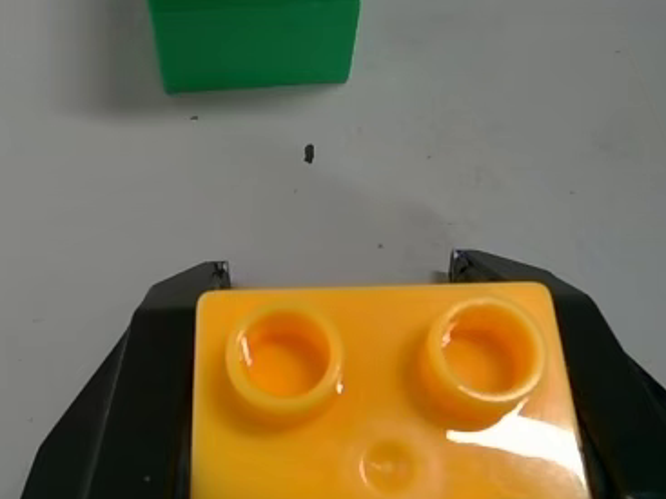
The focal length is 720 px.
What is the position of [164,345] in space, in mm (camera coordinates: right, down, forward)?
(-17, 10, 71)

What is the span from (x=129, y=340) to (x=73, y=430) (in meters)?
0.011

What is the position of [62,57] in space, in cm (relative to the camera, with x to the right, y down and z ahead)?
(-5.0, -3.6, 12.8)

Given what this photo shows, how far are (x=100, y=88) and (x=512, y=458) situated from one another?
9.6 centimetres

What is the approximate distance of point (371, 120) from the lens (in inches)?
4.94

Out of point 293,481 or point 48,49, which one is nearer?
point 293,481

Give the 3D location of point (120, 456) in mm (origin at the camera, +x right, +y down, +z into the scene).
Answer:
(-18, 18, 60)

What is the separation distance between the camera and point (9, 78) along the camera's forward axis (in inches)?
4.93

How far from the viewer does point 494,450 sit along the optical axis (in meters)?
0.064

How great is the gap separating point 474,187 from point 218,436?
72 millimetres

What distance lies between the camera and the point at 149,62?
129 mm

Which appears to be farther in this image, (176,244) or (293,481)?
(176,244)

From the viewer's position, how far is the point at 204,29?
11.4 centimetres

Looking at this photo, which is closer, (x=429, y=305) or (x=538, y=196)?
(x=429, y=305)

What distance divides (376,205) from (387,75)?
2.8cm

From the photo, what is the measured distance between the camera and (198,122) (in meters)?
0.123

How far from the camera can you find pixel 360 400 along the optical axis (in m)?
0.065

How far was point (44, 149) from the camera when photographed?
11.8 centimetres

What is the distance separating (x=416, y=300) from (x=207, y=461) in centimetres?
2.5

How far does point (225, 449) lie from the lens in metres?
0.062
